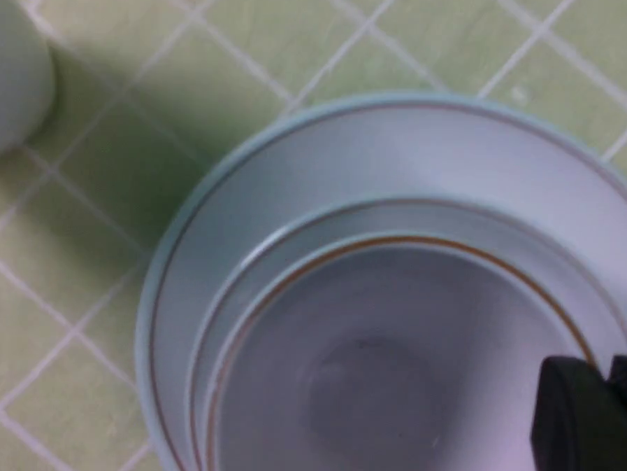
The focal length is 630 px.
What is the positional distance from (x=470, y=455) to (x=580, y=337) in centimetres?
5.5

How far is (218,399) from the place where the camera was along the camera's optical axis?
0.702 ft

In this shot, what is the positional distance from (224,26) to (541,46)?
11.9cm

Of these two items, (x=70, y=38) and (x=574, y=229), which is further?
(x=70, y=38)

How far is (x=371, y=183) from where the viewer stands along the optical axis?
21.4 centimetres

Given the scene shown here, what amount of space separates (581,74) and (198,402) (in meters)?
0.180

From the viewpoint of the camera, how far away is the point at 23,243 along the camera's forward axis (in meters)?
0.246

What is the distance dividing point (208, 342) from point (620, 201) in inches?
5.87

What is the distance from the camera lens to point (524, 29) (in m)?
0.231

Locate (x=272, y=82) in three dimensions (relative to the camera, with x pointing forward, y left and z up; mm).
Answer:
(240, 15, 57)

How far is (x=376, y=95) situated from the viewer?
0.218 metres

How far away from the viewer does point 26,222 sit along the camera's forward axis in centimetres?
24.6

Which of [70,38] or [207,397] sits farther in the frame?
[70,38]

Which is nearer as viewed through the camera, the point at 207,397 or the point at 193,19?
the point at 207,397

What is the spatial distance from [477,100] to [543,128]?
0.024 meters

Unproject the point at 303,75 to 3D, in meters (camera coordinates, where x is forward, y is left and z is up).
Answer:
(0.239, 0.004, 0.060)

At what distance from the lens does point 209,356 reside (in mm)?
221

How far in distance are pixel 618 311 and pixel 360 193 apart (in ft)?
0.311

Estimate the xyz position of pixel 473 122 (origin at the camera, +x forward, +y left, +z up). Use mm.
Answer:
(214, -55, 39)

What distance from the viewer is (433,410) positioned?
216 millimetres

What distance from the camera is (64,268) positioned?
0.243 m
